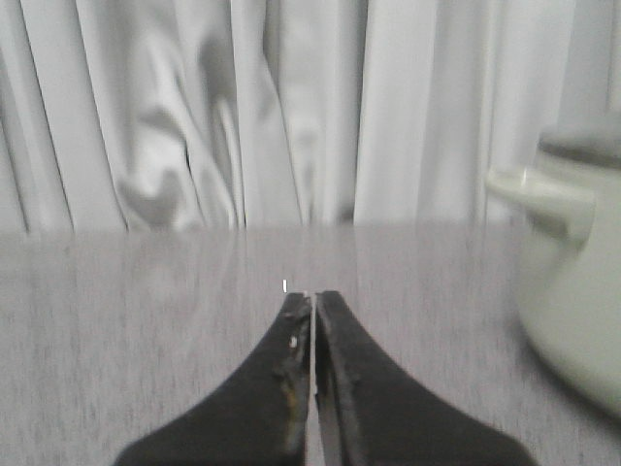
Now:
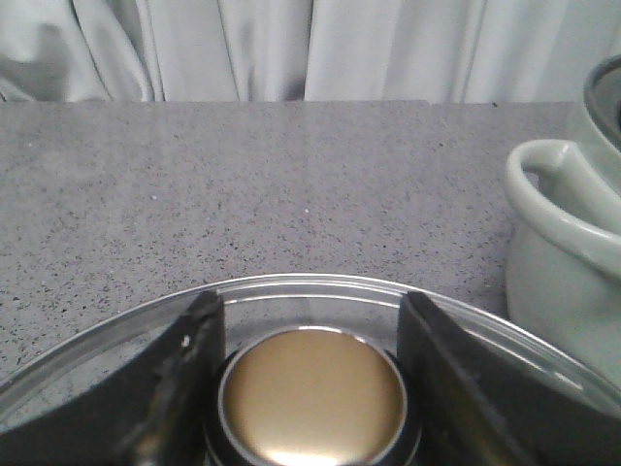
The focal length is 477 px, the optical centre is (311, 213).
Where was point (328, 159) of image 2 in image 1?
[375, 254]
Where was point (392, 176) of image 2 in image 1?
[427, 262]
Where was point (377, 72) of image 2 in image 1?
[411, 197]
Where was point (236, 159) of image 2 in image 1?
[302, 254]
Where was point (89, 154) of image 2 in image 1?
[193, 254]
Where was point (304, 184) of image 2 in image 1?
[356, 267]
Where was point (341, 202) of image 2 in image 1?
[386, 276]
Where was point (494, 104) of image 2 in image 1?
[512, 221]
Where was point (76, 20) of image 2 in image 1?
[188, 168]
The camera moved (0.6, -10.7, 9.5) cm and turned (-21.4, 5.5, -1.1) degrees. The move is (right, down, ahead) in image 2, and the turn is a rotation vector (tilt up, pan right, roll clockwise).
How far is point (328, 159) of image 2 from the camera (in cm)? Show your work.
In image 1: (375, 254)
Lens distortion: small
Without the rotation = (375, 254) rotated by (21.4, -5.5, 1.1) degrees = (331, 73)
Disparity in y = 73 - 159 = -86 px
Pixels from centre = 73 - 213 = -140 px
Depth = (focal length · move down - pixels from centre · move ahead) / disparity = (477 · (-10.7) - (-140) · 9.5) / (-86) = (-5103.9 - (-1330)) / (-86) = -3773.9 / (-86) = 43.9 cm
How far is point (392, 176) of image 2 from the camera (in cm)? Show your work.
In image 1: (427, 262)
Lens distortion: small
Without the rotation = (427, 262) rotated by (21.4, -5.5, 1.1) degrees = (383, 83)
Disparity in y = 83 - 176 = -93 px
Pixels from centre = 83 - 213 = -130 px
Depth = (focal length · move down - pixels from centre · move ahead) / disparity = (477 · (-10.7) - (-130) · 9.5) / (-93) = (-5103.9 - (-1235)) / (-93) = -3868.9 / (-93) = 41.6 cm
